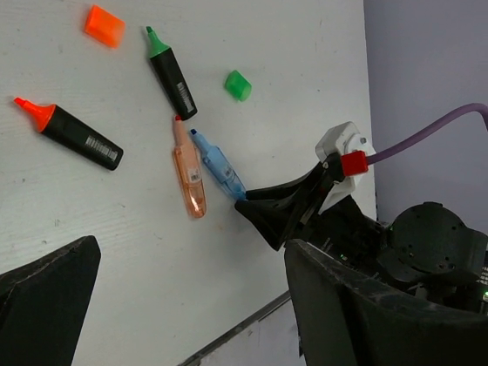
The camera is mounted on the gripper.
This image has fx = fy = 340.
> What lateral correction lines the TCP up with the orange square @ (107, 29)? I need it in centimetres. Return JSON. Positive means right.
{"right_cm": -8.3}
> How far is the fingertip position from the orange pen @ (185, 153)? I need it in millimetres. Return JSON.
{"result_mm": 240}
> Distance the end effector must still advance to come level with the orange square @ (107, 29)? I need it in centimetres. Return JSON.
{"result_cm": 23.9}
